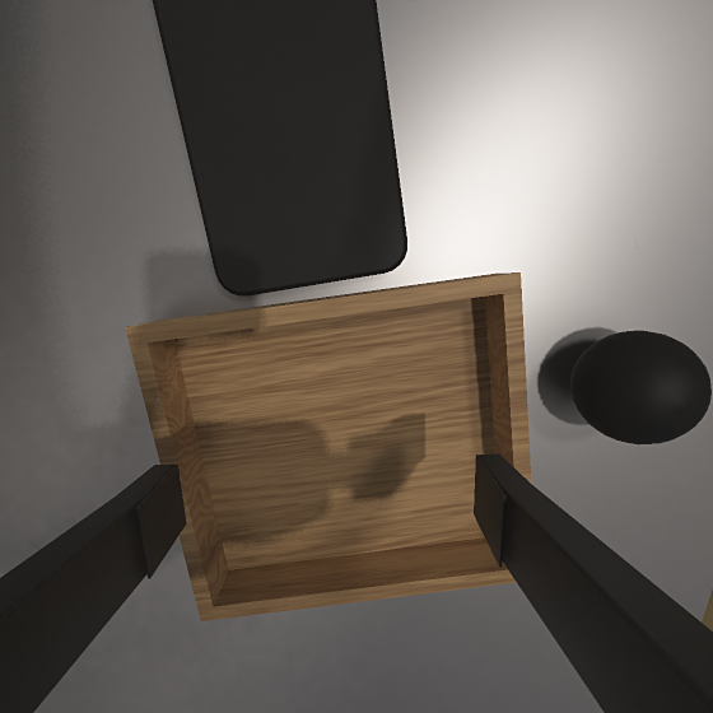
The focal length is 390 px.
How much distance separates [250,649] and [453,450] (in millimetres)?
146

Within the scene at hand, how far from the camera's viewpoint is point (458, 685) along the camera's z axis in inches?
7.89

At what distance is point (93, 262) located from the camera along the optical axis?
0.513 feet

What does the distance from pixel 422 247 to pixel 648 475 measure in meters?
0.148

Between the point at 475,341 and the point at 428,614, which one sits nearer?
the point at 475,341

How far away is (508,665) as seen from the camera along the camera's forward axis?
0.650 feet

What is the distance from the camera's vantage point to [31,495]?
0.177 metres

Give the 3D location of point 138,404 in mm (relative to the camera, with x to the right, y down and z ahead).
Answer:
(-95, 21, 168)

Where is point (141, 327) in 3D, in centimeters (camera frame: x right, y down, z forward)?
(-7.7, -1.0, 13.8)

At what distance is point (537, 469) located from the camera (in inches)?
6.94

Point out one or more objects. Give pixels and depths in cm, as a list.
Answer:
- ball (641, 387): 12.8 cm
- phone (287, 138): 14.0 cm
- tray (338, 441): 16.9 cm

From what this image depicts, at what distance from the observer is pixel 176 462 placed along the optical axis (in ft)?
0.487

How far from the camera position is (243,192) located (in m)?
0.144

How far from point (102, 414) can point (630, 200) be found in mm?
238

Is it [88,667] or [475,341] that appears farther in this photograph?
[88,667]

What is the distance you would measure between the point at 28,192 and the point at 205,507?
0.475 ft

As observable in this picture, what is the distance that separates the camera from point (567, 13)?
0.461 feet

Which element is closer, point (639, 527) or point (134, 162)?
point (134, 162)
